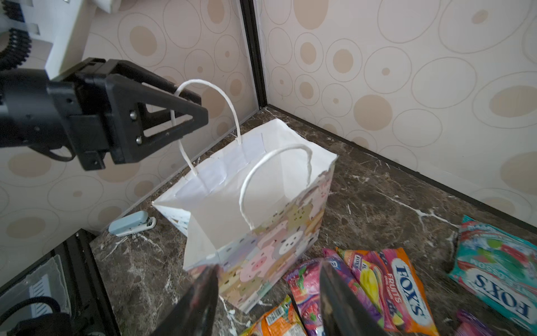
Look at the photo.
Q1. i need the depth for the red-yellow packet at (400,292)
Give it in millimetres. Roughly is fine. Digits only.
A1. 340

Q2. lateral/vertical alignment correction for the red-yellow packet at (400,292)
Give it in millimetres. Roughly is fine.
A2. right by 241 and down by 256

